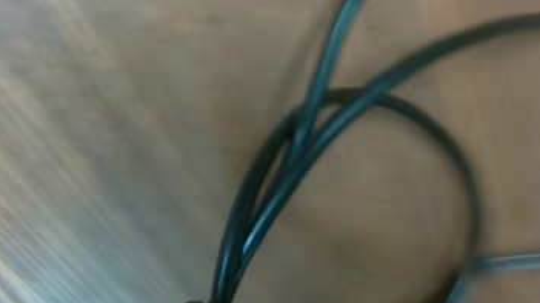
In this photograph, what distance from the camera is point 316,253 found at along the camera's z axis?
0.148m

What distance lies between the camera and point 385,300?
0.165 metres

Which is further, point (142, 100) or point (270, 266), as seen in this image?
point (270, 266)

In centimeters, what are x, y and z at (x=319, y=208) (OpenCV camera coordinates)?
(1.3, 1.6, 14.2)

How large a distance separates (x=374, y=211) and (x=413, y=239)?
0.019m

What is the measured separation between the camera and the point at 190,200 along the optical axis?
12.9 cm

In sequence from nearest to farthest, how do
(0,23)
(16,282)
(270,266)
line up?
(0,23) < (16,282) < (270,266)

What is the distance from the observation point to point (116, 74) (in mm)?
110

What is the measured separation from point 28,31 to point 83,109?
0.82 inches

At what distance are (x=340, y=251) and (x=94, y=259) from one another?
0.071m

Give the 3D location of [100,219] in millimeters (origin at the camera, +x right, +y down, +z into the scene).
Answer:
(-43, 17, 124)

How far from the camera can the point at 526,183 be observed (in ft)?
0.526

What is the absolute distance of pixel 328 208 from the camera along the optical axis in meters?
0.143

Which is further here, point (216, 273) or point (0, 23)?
point (216, 273)

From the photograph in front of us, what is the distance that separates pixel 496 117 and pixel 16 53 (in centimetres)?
12.6

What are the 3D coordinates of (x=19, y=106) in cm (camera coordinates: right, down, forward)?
(-5.6, -1.0, 10.7)

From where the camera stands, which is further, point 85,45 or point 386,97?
point 386,97

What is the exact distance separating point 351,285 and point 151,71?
9.1 cm

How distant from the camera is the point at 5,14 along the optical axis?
9.9 cm

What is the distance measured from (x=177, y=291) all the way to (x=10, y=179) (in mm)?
56

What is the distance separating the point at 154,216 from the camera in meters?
0.128

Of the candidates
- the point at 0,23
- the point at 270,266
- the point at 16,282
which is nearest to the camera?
the point at 0,23

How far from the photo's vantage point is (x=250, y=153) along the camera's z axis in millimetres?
129
